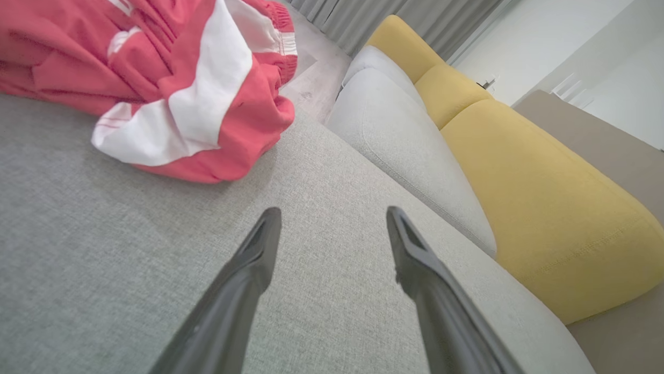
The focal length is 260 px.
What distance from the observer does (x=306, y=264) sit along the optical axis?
0.201m

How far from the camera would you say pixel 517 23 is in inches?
92.41

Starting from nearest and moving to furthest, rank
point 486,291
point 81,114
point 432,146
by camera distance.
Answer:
point 81,114
point 486,291
point 432,146

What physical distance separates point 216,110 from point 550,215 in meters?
0.920

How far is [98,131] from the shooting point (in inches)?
5.95

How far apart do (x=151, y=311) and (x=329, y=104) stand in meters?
1.679

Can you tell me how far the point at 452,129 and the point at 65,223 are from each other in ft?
5.418

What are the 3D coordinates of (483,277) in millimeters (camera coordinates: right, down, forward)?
(228, 136, 385)

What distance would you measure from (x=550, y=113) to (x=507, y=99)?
17.90 inches

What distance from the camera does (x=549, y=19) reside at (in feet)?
6.376

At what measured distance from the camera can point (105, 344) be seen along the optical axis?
0.111 metres

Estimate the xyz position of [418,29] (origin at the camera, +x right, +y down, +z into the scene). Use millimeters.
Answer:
(1056, -1930, 3227)

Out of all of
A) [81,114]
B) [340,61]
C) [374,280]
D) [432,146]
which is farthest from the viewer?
[340,61]

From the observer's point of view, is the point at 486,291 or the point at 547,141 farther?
the point at 547,141

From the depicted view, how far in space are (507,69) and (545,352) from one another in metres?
2.272

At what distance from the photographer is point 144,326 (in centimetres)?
12.3

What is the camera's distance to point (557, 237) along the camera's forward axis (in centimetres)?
68.5

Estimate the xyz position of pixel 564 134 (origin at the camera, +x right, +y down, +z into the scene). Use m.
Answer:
(1.130, -0.257, 1.236)

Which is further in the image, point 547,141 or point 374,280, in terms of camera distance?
point 547,141

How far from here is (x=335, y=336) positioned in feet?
0.582

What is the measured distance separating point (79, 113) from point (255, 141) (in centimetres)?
12.1

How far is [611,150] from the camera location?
100.1 centimetres

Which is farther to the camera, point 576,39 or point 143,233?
point 576,39
